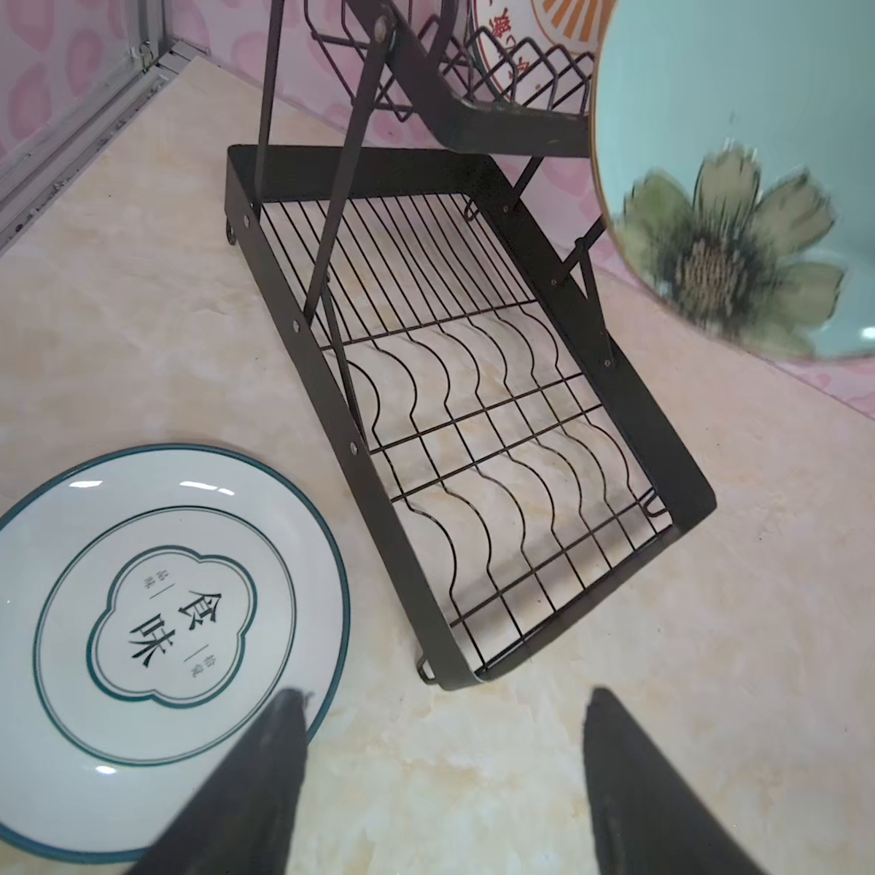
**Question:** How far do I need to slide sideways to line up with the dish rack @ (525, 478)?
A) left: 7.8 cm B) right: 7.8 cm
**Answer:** B

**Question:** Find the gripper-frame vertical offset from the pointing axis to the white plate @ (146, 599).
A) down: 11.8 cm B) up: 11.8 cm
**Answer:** A

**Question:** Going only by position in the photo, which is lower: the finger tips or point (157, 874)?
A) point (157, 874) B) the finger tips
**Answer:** A

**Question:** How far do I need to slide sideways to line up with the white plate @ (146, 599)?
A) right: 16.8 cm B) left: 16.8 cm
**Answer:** B

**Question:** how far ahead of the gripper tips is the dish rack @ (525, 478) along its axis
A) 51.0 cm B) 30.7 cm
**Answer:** B

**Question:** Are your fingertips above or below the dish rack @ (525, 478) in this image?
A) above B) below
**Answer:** B

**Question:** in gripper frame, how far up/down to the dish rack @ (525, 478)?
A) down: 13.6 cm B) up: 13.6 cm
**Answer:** A

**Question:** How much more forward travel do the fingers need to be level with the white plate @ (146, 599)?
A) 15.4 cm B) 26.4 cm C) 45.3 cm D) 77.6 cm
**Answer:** A

